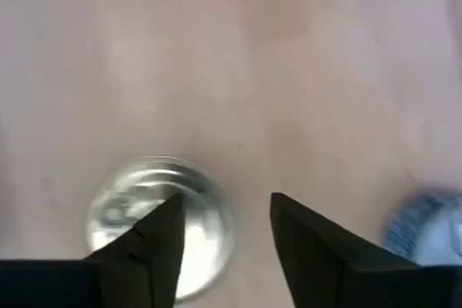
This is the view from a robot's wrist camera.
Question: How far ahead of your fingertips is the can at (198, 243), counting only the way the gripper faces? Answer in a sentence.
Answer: Along the tool axis, the can at (198, 243) sits beyond the tool tip by 70 millimetres.

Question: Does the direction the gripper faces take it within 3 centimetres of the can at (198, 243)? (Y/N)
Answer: N

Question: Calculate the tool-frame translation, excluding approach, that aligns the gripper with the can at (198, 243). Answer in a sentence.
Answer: In the gripper's own frame, pointing the fingers straight at the can at (198, 243) calls for a shift of 11 millimetres to the left and 71 millimetres down.

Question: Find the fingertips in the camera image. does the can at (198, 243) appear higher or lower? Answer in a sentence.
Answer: The can at (198, 243) is lower in the camera image.

